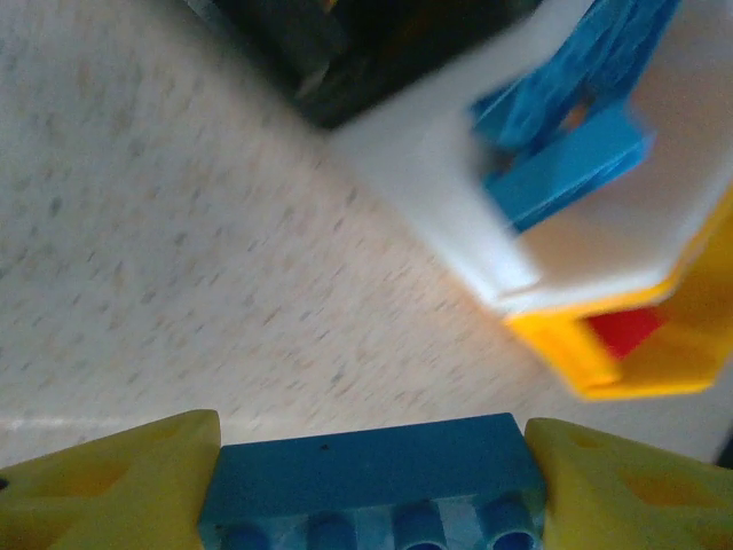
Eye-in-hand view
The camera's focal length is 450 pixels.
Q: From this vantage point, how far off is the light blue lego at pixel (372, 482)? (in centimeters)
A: 7.8 cm
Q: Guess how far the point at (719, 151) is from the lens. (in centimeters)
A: 17.0 cm
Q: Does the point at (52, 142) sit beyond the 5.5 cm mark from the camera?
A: yes
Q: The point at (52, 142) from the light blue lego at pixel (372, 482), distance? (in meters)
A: 0.126 m
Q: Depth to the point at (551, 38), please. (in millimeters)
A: 101 mm
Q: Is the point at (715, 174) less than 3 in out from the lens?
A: no
